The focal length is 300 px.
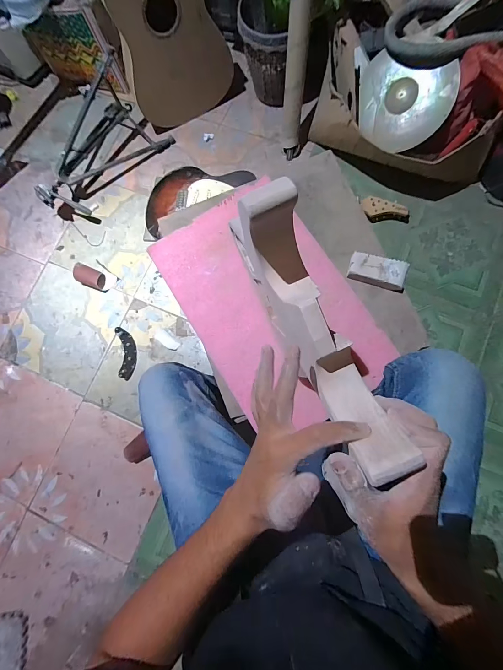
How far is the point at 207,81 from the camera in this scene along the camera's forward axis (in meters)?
1.131

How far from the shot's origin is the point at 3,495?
1044 millimetres

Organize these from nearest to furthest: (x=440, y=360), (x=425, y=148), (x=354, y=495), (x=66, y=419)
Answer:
(x=354, y=495) → (x=440, y=360) → (x=425, y=148) → (x=66, y=419)

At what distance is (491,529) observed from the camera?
2.983 feet

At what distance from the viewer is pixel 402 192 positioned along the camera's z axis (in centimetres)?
109.9

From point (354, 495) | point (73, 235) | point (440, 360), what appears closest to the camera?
point (354, 495)

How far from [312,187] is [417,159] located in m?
0.557

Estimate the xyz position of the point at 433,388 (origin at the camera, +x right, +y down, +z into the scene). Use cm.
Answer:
(29.9, 8.8, 49.8)

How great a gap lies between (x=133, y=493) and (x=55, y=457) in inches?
12.05

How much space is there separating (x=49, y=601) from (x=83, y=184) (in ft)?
4.839

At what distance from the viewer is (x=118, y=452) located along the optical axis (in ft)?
3.378

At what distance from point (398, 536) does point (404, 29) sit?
1336 mm

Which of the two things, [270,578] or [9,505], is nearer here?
[270,578]

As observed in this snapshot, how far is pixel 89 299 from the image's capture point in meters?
1.138

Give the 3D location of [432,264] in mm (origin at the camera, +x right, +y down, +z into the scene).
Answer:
(633, -247, 1062)

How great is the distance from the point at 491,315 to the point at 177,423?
106.8 cm

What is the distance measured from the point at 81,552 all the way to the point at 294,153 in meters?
1.595

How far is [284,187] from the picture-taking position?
242 millimetres

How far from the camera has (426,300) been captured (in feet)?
3.380

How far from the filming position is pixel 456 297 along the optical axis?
3.404ft

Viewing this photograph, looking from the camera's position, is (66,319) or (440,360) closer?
(440,360)

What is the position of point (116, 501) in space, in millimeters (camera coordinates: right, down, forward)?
(-452, 556, 1008)

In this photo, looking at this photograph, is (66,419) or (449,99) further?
(66,419)
